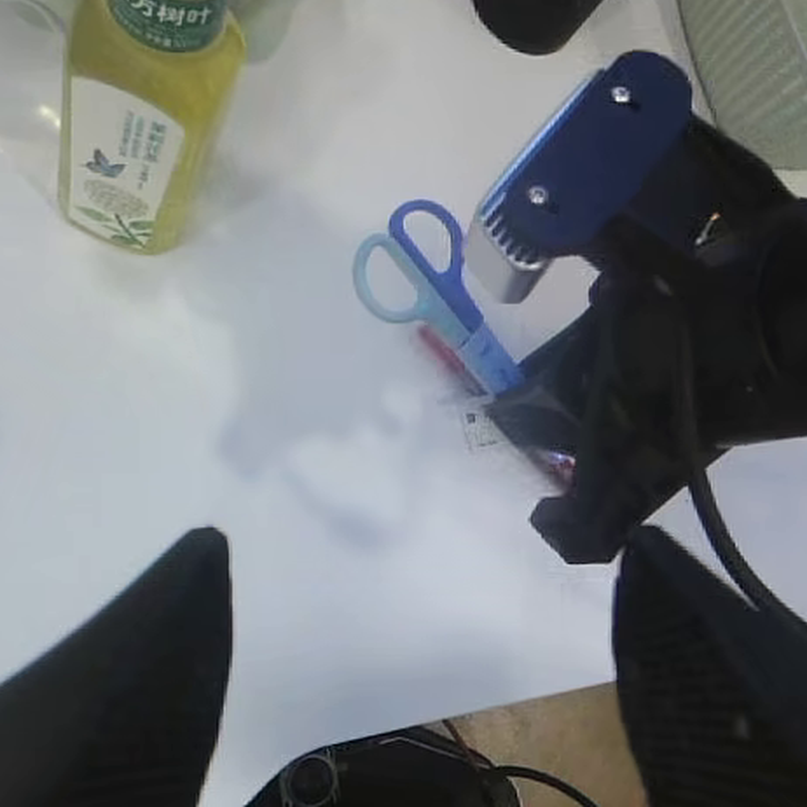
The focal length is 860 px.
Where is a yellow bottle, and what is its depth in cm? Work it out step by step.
Position in the image: (158, 46)
Edges: (65, 102), (224, 113)
Apparent size = sqrt((224 - 65)**2 + (113 - 102)**2) = 159 px
Physical size ~ 6.0 cm
Distance = focal length * physical size / apparent size = 860 * 6.0 / 159 = 32.5 cm
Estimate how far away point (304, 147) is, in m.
0.490
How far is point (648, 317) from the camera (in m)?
0.258
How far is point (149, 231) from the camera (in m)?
0.409
